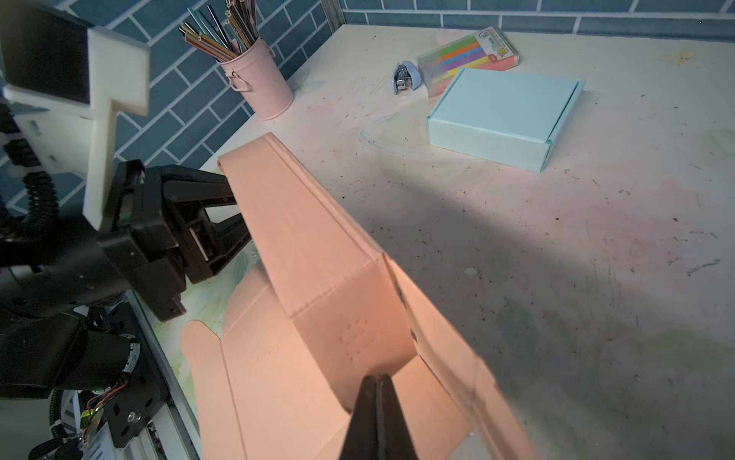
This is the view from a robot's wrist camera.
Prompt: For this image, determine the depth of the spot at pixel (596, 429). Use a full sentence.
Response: The depth at the spot at pixel (596, 429) is 19.9 cm.

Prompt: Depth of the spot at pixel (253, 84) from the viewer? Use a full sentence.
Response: Relative to the camera, the spot at pixel (253, 84) sits at a depth of 49.9 cm.

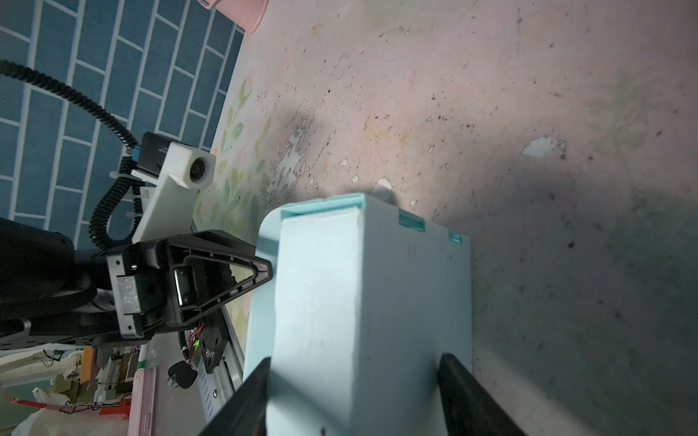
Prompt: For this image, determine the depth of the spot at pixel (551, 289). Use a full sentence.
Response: The depth at the spot at pixel (551, 289) is 11.6 cm.

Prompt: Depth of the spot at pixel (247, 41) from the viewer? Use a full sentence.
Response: Relative to the camera, the spot at pixel (247, 41) sits at a depth of 47.0 cm.

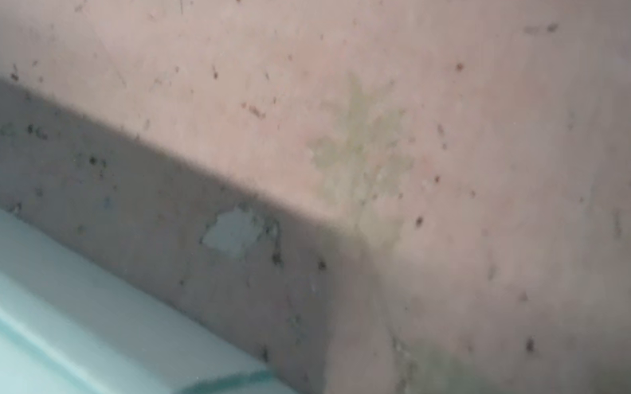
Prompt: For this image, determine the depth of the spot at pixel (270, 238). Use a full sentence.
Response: The depth at the spot at pixel (270, 238) is 11.5 cm.

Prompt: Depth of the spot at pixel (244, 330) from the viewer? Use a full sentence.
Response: Relative to the camera, the spot at pixel (244, 330) sits at a depth of 11.2 cm.

